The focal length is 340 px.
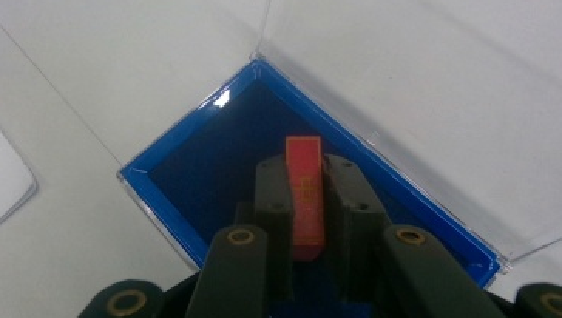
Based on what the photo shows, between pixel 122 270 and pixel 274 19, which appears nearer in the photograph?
pixel 122 270

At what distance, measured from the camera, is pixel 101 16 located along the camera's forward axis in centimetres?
19.7

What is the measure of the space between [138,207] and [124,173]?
0.78 inches

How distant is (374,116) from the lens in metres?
0.164

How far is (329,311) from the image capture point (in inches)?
4.73

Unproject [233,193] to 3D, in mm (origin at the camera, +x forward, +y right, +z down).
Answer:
(138, -19, 14)

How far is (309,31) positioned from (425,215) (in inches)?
4.49

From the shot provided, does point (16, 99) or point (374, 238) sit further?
point (16, 99)

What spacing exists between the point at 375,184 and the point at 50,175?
154 millimetres

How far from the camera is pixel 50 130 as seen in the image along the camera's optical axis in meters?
0.170

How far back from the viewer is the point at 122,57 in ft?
0.607

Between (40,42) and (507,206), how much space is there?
25.7 centimetres

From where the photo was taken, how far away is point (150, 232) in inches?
5.86

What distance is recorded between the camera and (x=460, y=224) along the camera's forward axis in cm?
12.6

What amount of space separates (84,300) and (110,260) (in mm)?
19

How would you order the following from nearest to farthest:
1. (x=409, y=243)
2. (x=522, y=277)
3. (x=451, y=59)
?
1. (x=409, y=243)
2. (x=522, y=277)
3. (x=451, y=59)

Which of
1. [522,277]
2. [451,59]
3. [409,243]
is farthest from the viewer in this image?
[451,59]

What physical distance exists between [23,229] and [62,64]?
0.092m

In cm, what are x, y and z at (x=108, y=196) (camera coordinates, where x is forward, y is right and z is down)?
(15.6, -8.1, 1.8)

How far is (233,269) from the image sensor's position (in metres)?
0.061

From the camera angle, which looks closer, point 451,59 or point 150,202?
point 150,202

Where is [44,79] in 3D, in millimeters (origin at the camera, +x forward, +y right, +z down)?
(182, -131, -44)

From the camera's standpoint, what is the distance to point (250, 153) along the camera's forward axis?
0.144 m
